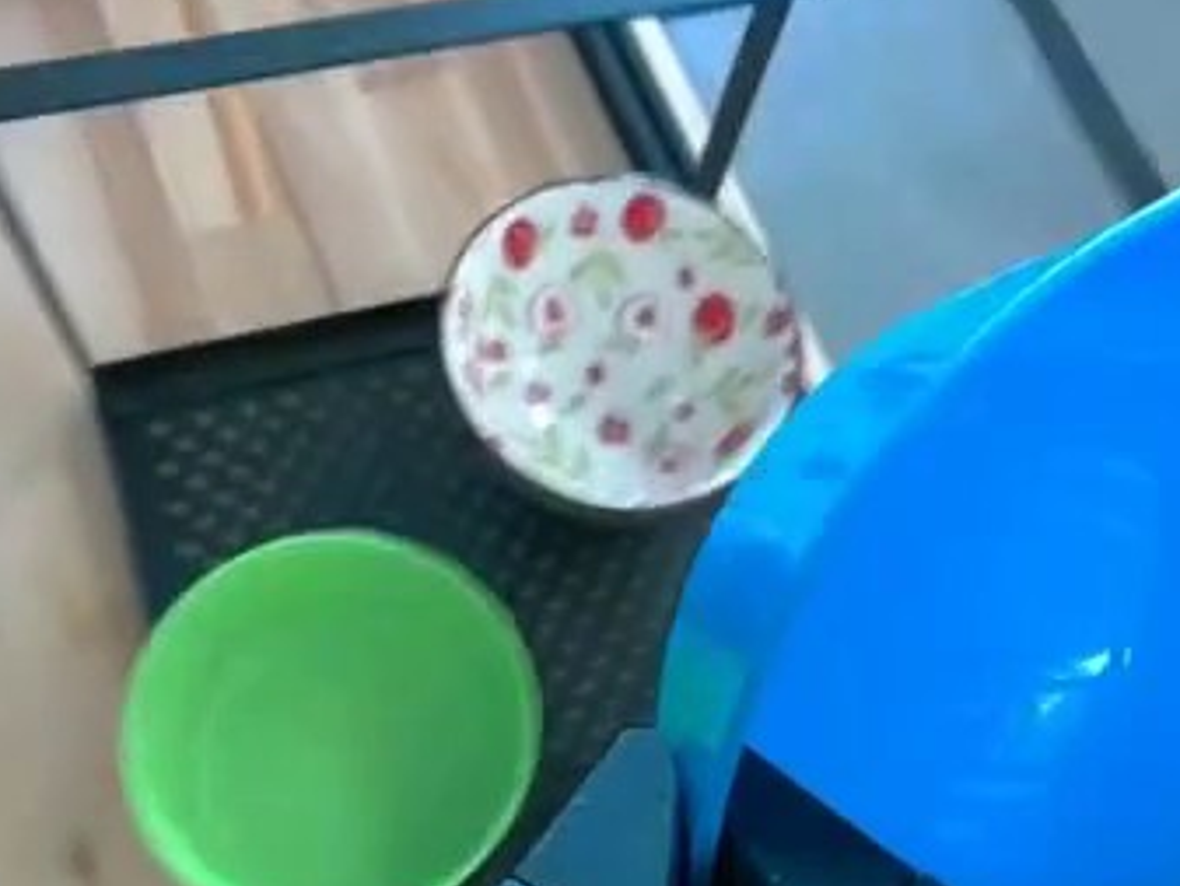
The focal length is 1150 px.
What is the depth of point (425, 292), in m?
0.449
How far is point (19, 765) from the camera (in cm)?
37.1
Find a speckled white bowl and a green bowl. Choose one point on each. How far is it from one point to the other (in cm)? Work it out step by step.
Speckled white bowl: at (618, 313), depth: about 42.0 cm
Green bowl: at (330, 705), depth: about 38.2 cm
Difference in the image plane: about 17.0 cm
Depth difference = 42.0 - 38.2 = 3.8 cm
Distance = sqrt(difference in the image plane^2 + depth difference^2) = sqrt(17.0^2 + 3.8^2) = 17.4 cm
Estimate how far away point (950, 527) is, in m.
0.125
